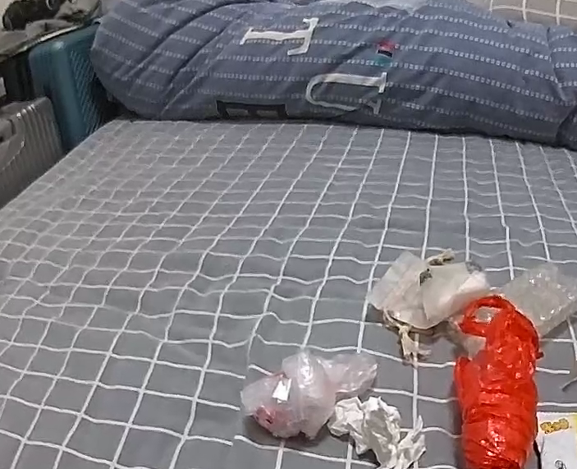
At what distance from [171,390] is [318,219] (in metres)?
0.312

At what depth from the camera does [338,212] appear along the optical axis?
0.657 m

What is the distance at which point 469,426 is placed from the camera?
293 millimetres

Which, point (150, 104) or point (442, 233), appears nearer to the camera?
point (442, 233)

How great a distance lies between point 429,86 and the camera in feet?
2.822

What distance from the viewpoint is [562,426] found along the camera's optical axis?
1.026ft

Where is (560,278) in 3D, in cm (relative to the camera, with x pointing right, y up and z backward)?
(25.3, -3.5, -42.4)

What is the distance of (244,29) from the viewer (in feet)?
3.295

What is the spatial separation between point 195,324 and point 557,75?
0.730m

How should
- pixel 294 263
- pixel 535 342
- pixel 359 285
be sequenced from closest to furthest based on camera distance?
pixel 535 342
pixel 359 285
pixel 294 263

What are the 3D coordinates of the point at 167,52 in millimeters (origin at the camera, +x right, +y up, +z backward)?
(-278, 398, -1041)

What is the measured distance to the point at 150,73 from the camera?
105.9 cm

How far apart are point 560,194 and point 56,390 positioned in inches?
28.00

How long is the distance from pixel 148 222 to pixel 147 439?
0.382 m

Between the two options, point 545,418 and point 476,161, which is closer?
point 545,418

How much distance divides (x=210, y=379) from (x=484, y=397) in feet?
0.749

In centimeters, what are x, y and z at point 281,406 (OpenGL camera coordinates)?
(-0.7, -11.2, -32.2)

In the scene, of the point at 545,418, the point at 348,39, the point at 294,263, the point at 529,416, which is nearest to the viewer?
the point at 529,416

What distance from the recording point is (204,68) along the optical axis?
1024 millimetres

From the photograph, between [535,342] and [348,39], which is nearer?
[535,342]

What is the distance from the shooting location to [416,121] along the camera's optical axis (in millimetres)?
913

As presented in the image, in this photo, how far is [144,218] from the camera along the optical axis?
0.705 m

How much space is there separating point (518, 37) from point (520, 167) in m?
0.261
